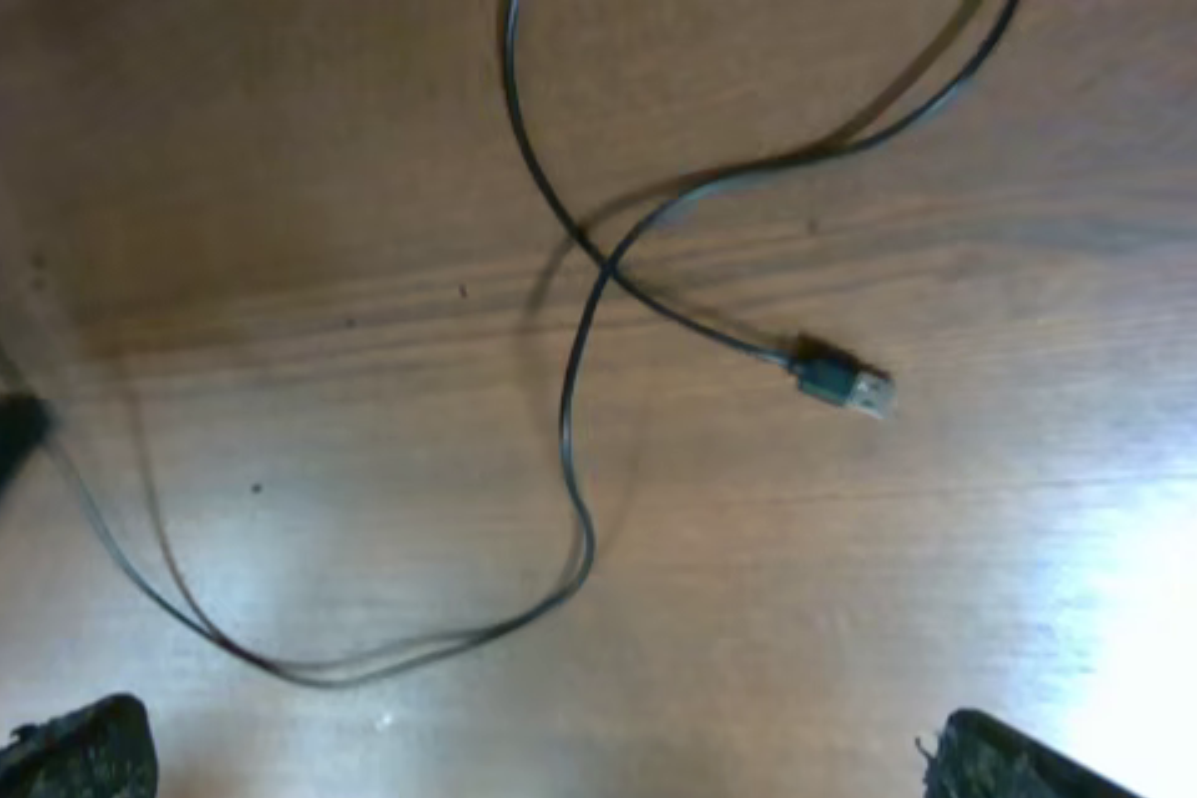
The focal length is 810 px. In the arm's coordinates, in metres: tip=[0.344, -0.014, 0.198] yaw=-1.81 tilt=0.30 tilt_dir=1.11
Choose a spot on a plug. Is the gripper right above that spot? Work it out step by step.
Plug: pixel (834, 375)
Going straight down, the gripper lands at: (727, 346)
Offset right in the picture ≈ 0.036 m
Offset up in the picture ≈ -0.007 m
Picture right, in the arm's axes = (cos(yaw), sin(yaw)) = (cos(-1.81), sin(-1.81)) = (-0.237, -0.972)
Picture up, in the arm's axes = (-sin(yaw), cos(yaw)) = (0.972, -0.237)
Move = offset right × picture right + offset up × picture up = 0.036 × (-0.237, -0.972) + (-0.007) × (0.972, -0.237) = (-0.015, -0.033) m
New position = tip + move = (0.344, -0.014) + (-0.015, -0.033) = (0.329, -0.047) m
Length of the move = √((-0.015)² + (-0.033)²) = 0.036 m
Lined up (within 0.02 m)? 0.036 ≥ 0.02, so no
